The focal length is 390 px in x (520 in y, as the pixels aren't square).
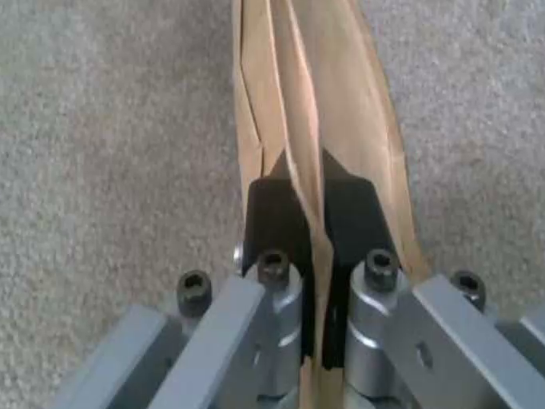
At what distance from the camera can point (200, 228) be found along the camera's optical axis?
0.15 meters

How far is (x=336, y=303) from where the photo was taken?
4.05 inches

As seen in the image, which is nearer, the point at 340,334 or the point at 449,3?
the point at 340,334

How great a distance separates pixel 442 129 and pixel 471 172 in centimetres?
1.8

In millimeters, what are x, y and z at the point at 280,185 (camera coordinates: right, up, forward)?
(2, 4, 117)

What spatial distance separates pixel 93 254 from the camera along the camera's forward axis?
15.5 cm

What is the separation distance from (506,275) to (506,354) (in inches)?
3.37

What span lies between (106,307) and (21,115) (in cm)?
8.4

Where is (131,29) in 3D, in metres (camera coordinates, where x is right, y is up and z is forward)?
(-0.069, 0.064, 0.184)

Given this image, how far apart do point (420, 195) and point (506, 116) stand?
47mm

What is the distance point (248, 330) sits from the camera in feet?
0.25

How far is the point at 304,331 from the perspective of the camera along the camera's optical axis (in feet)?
0.34

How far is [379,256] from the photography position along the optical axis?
3.76 inches

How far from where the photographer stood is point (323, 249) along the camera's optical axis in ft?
0.35

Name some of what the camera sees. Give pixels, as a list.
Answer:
- tan paper bag [301, 67]

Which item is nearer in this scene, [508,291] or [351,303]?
[351,303]

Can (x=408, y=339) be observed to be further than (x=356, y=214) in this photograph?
No

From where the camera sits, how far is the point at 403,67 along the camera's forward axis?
0.550 ft
